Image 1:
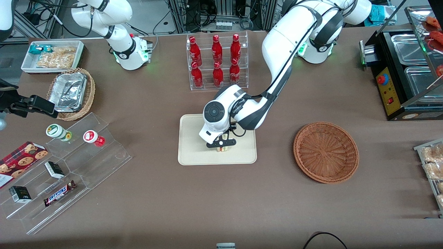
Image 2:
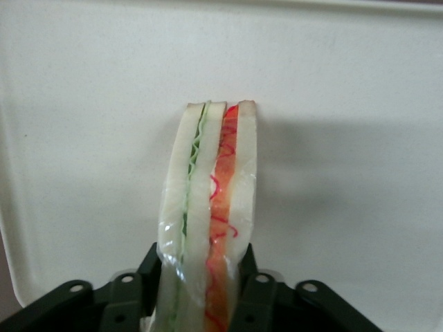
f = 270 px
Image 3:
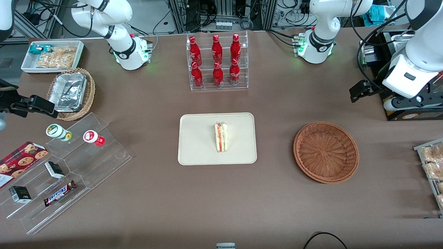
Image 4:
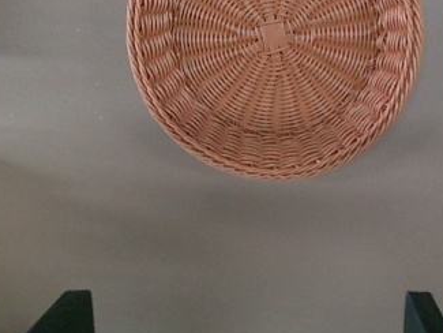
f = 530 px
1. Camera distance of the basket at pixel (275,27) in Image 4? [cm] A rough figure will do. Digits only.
55
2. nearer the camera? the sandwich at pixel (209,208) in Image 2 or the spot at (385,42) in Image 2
sandwich at pixel (209,208) in Image 2
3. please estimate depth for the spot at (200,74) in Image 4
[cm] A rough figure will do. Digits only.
58
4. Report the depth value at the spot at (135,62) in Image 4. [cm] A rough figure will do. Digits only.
54
